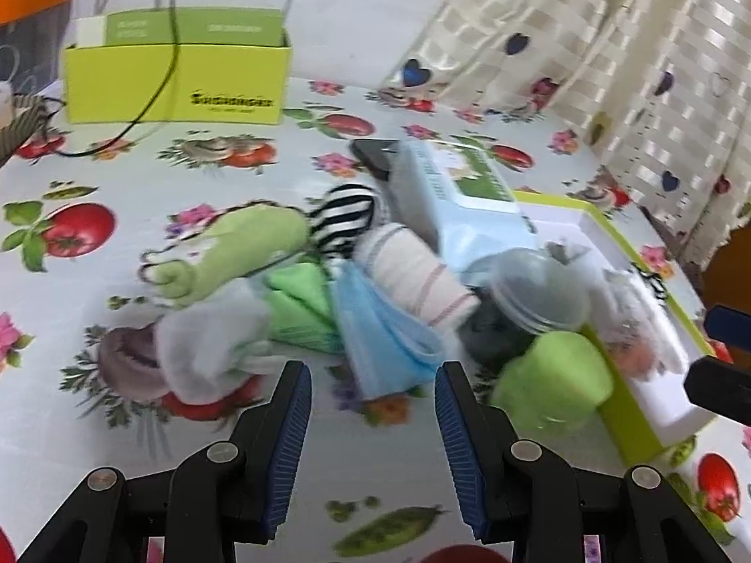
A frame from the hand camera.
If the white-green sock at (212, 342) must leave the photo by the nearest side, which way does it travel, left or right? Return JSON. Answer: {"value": "left"}
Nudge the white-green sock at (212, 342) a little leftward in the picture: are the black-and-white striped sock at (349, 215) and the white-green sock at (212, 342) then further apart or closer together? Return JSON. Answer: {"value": "further apart"}
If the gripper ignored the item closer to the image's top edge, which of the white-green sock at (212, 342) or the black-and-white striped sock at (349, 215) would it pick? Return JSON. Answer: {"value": "the white-green sock"}
